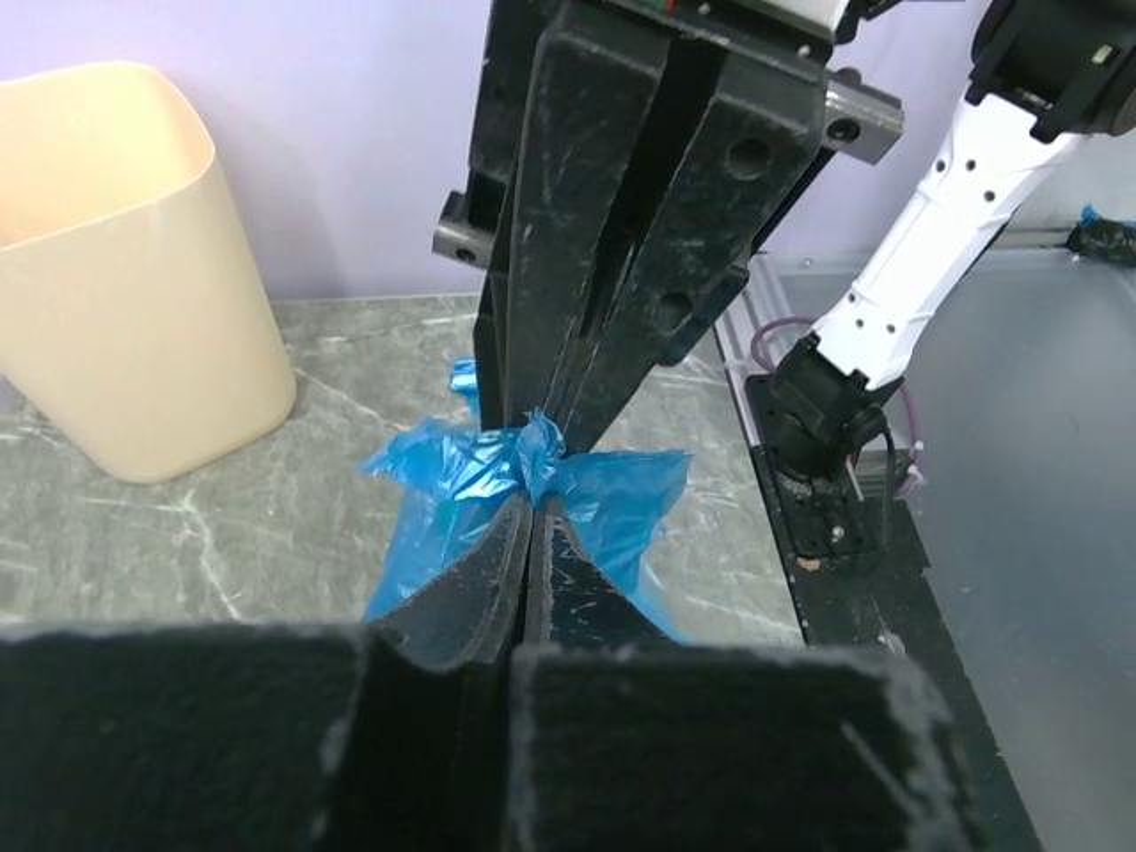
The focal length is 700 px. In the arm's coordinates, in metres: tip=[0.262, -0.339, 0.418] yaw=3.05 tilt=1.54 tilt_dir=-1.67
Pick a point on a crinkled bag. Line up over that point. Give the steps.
Crinkled bag: pixel (458, 471)
Going straight down, the gripper lands at: (560, 821)
Offset right in the image ≈ -0.019 m
Offset up in the image ≈ 0.013 m
Image right, in the arm's axes = (cos(yaw), sin(yaw)) = (cos(3.05), sin(3.05)) = (-0.996, 0.091)
Image up, in the arm's axes = (-sin(yaw), cos(yaw)) = (-0.091, -0.996)
Move = offset right · image right + offset up · image up = -0.019 · (-0.996, 0.091) + 0.013 · (-0.091, -0.996) = (0.018, -0.015) m
Target = tip + move = (0.262, -0.339) + (0.018, -0.015) = (0.280, -0.354) m
Distance to move = √(0.018² + (-0.015)²) = 0.023 m
Lined up before moving (within 0.02 m)? 0.023 ≥ 0.02, so no
